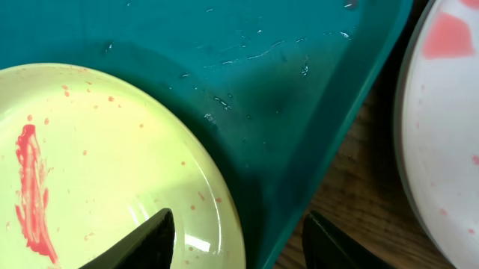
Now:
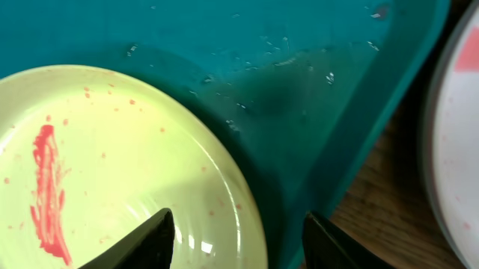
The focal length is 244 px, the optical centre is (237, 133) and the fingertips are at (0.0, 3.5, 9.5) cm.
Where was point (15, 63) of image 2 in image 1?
out of view
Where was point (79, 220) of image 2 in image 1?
[63, 218]
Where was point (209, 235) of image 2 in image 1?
[191, 228]
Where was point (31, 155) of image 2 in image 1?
[14, 155]
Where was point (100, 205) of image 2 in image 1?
[82, 203]
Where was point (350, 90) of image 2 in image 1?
[324, 80]
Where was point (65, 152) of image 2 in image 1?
[47, 151]
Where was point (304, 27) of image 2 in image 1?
[277, 19]
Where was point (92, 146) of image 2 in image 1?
[74, 144]
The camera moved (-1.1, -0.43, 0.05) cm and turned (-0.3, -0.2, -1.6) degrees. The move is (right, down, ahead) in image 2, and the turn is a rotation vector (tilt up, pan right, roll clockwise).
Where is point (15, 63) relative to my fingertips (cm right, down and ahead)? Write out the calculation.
Same point in image 1: out of view, so can't triangulate
Depth by eye ≈ 13.8 cm
Right of the camera = (x - centre x) · depth / focal length = (15 - 237) · 13.8 / 244 = -12.6 cm
Down from the camera = (y - centre y) · depth / focal length = (63 - 133) · 13.8 / 244 = -4.0 cm
Offset = (right, down, depth) - fingertips = (-12.6, -4.0, 13.8) - (0.0, 3.5, 9.5) = (-12.6, -7.5, 4.3) cm
Between the fingers? no
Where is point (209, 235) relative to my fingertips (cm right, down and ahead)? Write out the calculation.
Same point in image 1: (191, 228)
Lens distortion: small
With the camera's turn undone = (191, 228) rotated by (0.3, 0.2, 1.6) degrees = (189, 225)
Parallax in x = 189 - 209 = -20 px
Pixels from centre = 189 - 237 = -48 px
Depth = (focal length · move right - pixels from centre · move ahead) / parallax = (244 · (-1.1) - (-48) · 0.05) / (-20) = (-268.4 - (-2.4)) / (-20) = -266 / (-20) = 13.3 cm
Right of the camera = (x - centre x) · depth / focal length = (209 - 237) · 13.3 / 244 = -1.5 cm
Down from the camera = (y - centre y) · depth / focal length = (235 - 133) · 13.3 / 244 = 5.6 cm
Offset = (right, down, depth) - fingertips = (-1.5, 5.6, 13.3) - (0.0, 3.5, 9.5) = (-1.5, 2.1, 3.8) cm
Between the fingers? no
